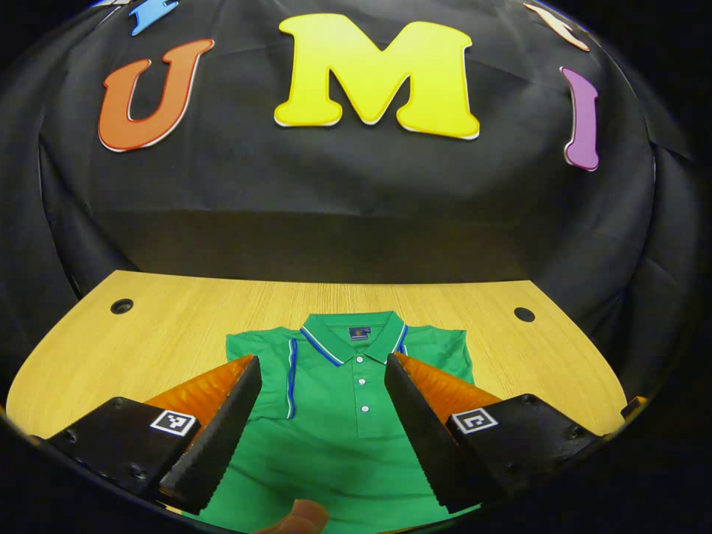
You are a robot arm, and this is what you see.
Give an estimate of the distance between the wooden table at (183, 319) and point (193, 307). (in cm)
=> around 4.0 centimeters
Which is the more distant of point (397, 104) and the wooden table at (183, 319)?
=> the wooden table at (183, 319)
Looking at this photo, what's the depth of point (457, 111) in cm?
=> around 29.0 centimeters
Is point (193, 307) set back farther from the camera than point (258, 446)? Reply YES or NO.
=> YES
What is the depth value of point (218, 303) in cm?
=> around 41.5 centimeters
